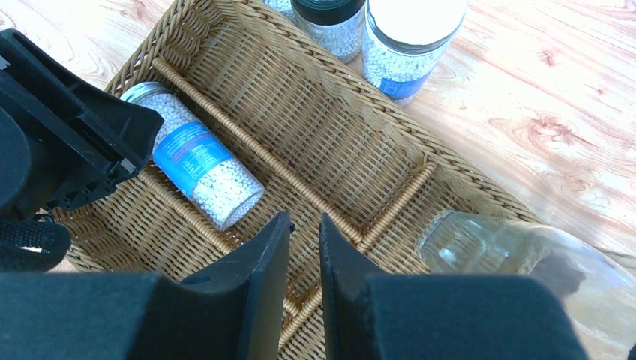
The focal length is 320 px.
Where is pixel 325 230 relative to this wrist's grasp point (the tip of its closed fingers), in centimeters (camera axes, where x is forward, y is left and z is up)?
(-3.1, -1.0, 0.0)

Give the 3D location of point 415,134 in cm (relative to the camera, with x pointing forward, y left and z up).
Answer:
(27.1, -8.4, 3.6)

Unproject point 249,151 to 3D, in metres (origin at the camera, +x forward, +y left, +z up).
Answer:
(0.333, 0.068, 0.028)

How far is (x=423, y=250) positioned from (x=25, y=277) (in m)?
0.303

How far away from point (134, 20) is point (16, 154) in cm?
27.3

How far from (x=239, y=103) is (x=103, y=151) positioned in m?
0.162

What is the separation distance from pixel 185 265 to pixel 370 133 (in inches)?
9.36

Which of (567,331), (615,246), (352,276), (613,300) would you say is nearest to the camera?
(567,331)

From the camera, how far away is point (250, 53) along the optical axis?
0.343 metres

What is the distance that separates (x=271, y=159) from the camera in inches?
11.37

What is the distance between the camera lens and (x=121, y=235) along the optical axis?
0.349 meters

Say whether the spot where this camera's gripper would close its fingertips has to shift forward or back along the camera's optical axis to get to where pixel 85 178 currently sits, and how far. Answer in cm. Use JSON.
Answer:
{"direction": "forward", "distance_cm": 5.8}

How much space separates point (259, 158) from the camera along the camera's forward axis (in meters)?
0.333

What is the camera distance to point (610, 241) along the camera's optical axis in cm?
30.4

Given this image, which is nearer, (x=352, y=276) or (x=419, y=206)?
(x=352, y=276)

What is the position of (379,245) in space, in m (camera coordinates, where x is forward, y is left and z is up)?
(0.321, -0.064, -0.067)

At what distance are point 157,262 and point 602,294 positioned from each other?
36.8 cm

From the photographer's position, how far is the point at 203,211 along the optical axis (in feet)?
0.966

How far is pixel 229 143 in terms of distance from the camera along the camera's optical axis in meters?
0.335

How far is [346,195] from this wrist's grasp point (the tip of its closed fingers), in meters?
0.183

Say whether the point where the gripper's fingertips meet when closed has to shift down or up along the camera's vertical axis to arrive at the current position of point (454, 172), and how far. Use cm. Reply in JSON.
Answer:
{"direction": "up", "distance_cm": 2.4}

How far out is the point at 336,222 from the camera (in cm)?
27.7

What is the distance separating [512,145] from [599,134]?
81 mm

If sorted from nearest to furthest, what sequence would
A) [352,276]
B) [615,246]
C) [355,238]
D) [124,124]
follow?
[352,276]
[124,124]
[355,238]
[615,246]

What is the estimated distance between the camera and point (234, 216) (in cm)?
30.1

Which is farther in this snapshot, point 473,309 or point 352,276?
point 352,276

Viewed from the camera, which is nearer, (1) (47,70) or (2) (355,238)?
(1) (47,70)
